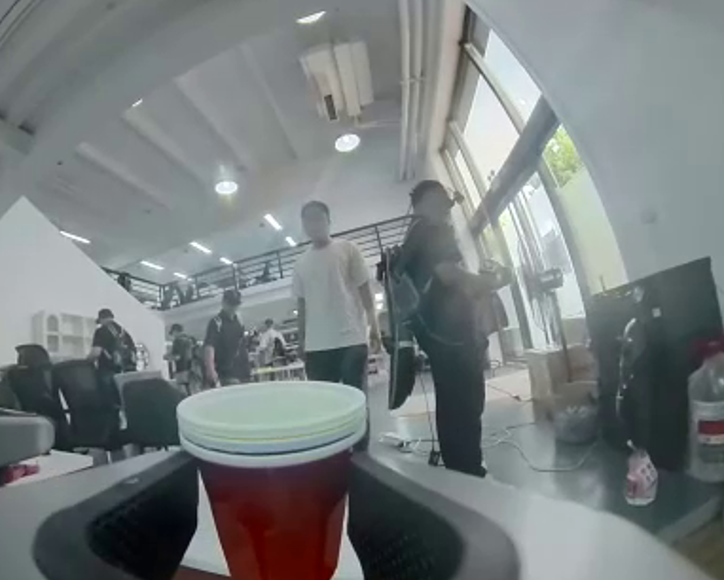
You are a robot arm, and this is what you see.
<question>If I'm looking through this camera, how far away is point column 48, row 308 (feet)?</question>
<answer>7.9</answer>
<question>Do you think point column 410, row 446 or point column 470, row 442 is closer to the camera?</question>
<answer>point column 470, row 442</answer>
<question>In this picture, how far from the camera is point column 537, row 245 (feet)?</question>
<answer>12.1</answer>
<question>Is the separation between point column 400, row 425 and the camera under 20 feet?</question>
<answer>Yes</answer>
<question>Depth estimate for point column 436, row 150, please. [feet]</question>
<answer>19.2</answer>
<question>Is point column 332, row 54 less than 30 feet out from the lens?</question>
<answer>Yes</answer>
